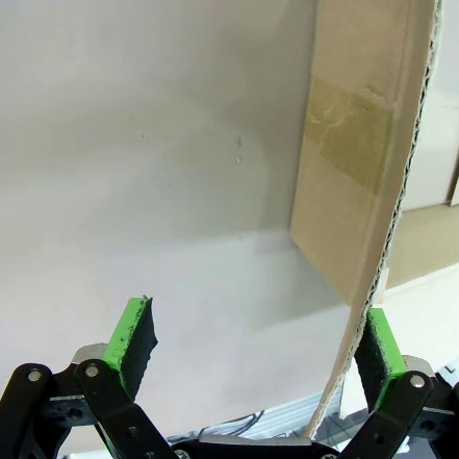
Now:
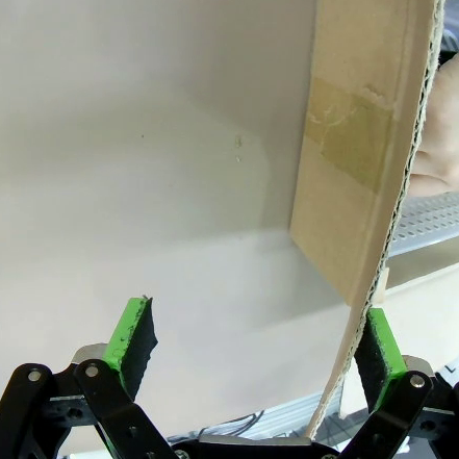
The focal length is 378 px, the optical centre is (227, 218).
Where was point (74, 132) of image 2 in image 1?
[74, 133]
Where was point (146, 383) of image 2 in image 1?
[146, 383]
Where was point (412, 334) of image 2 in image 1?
[412, 334]
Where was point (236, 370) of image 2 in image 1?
[236, 370]
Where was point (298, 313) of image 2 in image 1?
[297, 314]
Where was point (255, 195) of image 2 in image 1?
[255, 195]
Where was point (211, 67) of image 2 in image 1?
[211, 68]
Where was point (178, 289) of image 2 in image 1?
[178, 290]
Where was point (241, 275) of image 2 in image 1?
[241, 275]
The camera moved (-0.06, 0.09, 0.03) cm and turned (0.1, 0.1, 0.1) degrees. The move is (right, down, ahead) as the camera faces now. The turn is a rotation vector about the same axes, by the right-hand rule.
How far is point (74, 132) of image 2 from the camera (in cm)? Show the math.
Match in image 1: (74, 133)
Lens distortion: too large to triangulate
Estimated depth ≈ 23.4 cm
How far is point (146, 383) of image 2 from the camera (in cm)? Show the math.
Match in image 1: (146, 383)
Lens distortion: too large to triangulate
Estimated depth ≈ 39.3 cm
